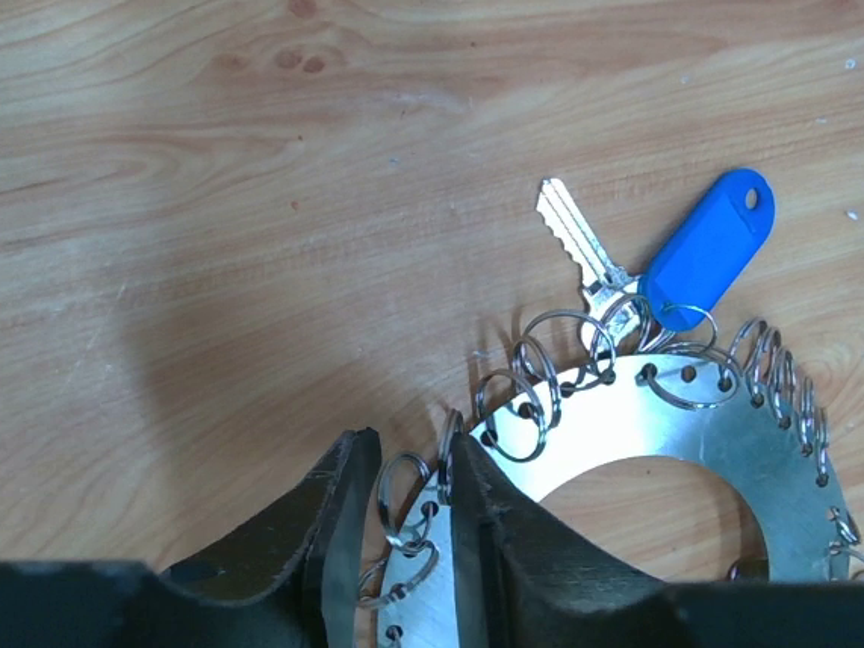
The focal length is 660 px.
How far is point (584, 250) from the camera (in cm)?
16.1
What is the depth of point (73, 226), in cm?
12.8
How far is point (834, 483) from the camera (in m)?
0.185
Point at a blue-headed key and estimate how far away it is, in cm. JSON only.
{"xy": [710, 249], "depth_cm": 16.6}
